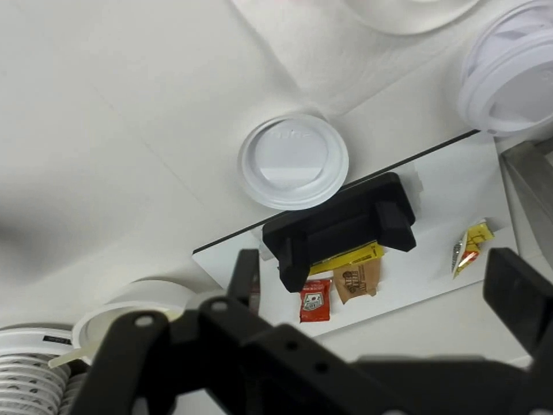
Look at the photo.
the black stand depth (from camera) - 38 cm
distance camera to the small white bowl - 36 cm
the crumpled yellow sachet depth - 42 cm
the white board camera depth - 37 cm
